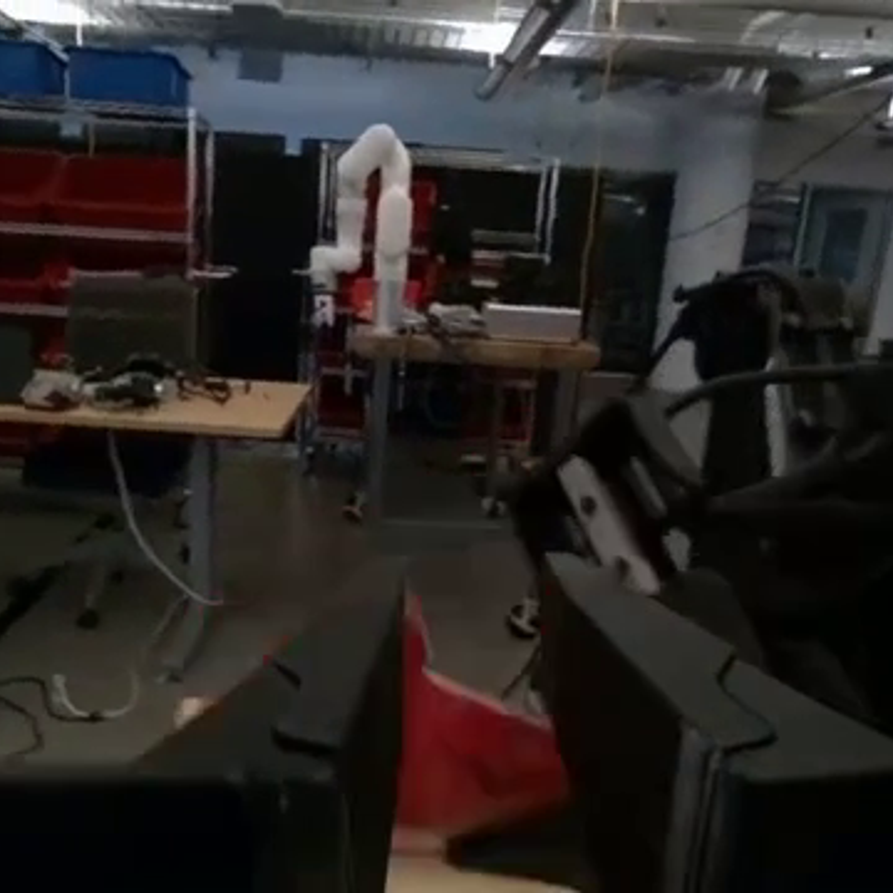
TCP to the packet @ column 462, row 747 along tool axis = 15 millimeters
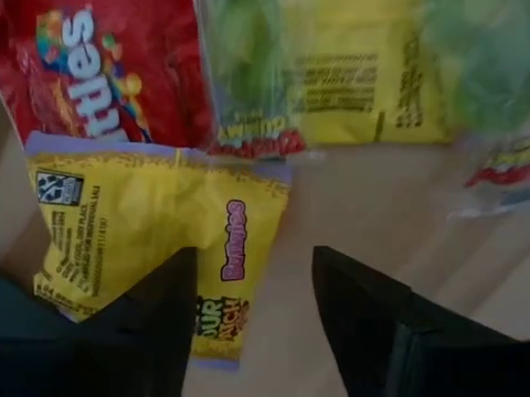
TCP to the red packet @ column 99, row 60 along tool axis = 15 millimeters
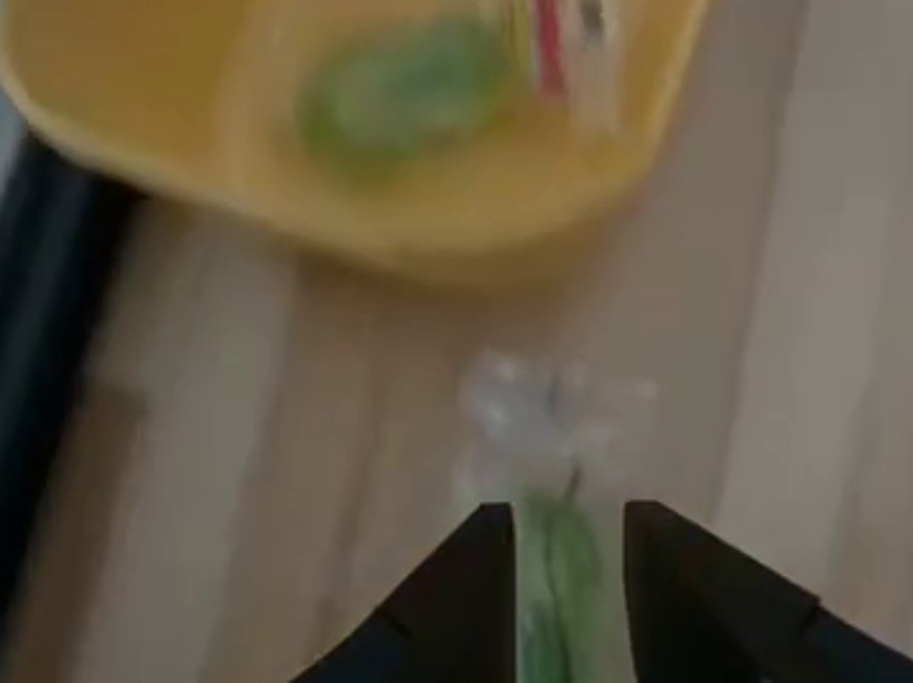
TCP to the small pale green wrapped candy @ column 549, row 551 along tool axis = 38 millimeters
